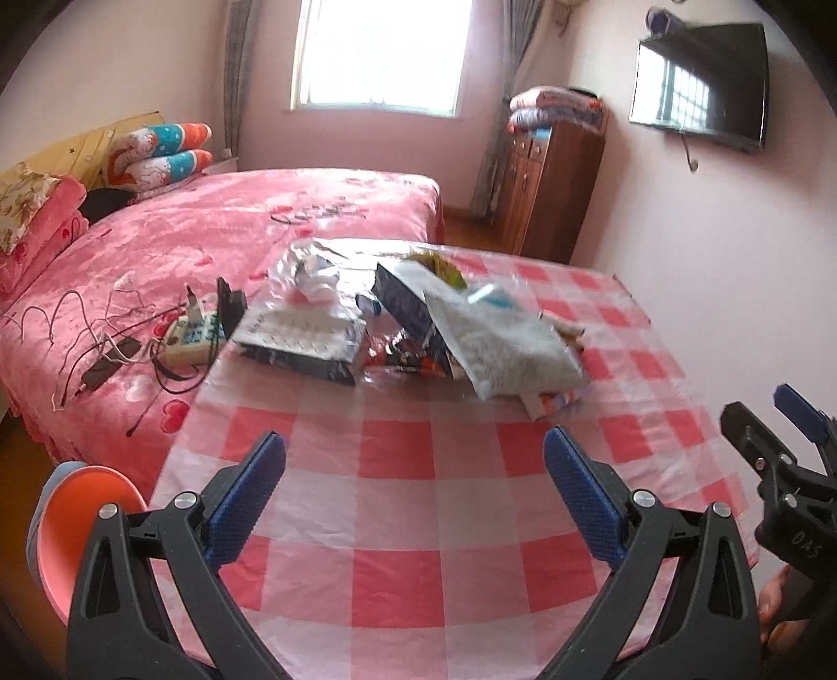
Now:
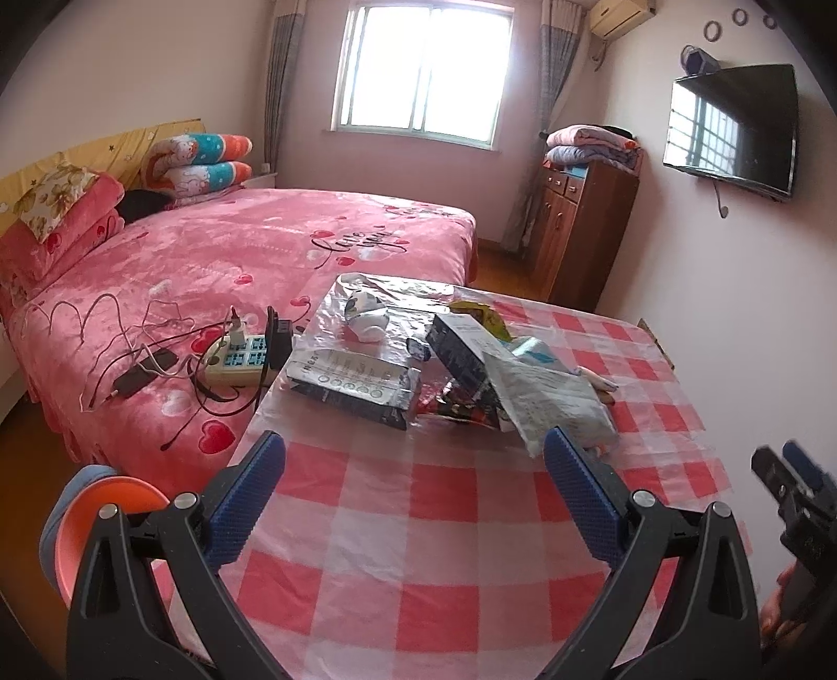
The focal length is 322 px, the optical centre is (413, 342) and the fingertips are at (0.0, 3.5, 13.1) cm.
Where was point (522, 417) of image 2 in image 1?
[471, 358]
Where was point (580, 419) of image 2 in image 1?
[538, 359]
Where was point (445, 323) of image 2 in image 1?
[387, 269]
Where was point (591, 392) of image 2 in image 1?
[554, 335]
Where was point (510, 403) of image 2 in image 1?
[456, 344]
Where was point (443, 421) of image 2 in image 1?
[392, 373]
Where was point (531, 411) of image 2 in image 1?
[481, 350]
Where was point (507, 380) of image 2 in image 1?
[452, 320]
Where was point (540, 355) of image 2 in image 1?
[497, 301]
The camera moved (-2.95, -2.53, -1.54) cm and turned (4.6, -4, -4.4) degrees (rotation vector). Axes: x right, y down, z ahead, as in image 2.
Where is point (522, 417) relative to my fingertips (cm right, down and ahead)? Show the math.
Same point in image 1: (471, 358)
Lens distortion: too large to triangulate
Depth by eye ≈ 22.2 cm
Right of the camera ≈ 8.0 cm
Down from the camera ≈ 5.5 cm
From the fingertips = (right, down, depth) - fingertips = (8.0, 5.5, 22.2) - (0.0, 3.5, 13.1) = (8.0, 2.0, 9.1) cm
Would the fingertips close on that exact spot? no
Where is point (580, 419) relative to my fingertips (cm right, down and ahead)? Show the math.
Same point in image 1: (538, 359)
Lens distortion: too large to triangulate
Depth by eye ≈ 22.8 cm
Right of the camera ≈ 13.4 cm
Down from the camera ≈ 6.2 cm
From the fingertips = (right, down, depth) - fingertips = (13.4, 6.2, 22.8) - (0.0, 3.5, 13.1) = (13.4, 2.7, 9.7) cm
Would the fingertips close on that exact spot? no
